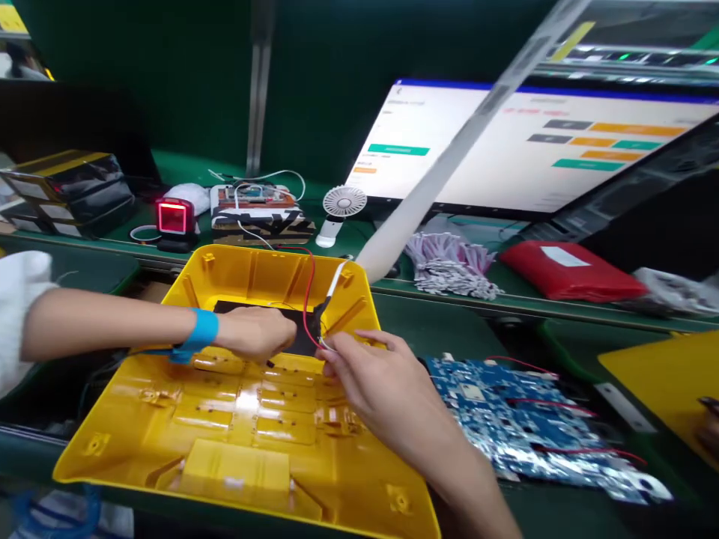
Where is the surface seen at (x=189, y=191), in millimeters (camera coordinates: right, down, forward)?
(-440, -290, 530)

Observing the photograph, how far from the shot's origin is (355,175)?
0.61 metres

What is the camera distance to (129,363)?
0.25 m

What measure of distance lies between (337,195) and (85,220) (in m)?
0.57

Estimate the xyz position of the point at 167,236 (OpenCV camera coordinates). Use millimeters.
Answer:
(-429, -105, 438)

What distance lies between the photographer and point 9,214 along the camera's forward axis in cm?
26.2

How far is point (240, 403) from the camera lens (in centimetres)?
28.7

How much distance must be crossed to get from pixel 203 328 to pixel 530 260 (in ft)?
2.49

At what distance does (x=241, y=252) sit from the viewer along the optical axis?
311mm

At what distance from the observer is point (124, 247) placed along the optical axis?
38.9 centimetres

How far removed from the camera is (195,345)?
0.15m

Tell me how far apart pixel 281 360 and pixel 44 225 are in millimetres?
661

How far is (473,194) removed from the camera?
766mm

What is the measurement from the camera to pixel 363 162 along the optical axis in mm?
591

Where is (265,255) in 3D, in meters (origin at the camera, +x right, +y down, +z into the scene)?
(-0.127, -0.027, 0.326)
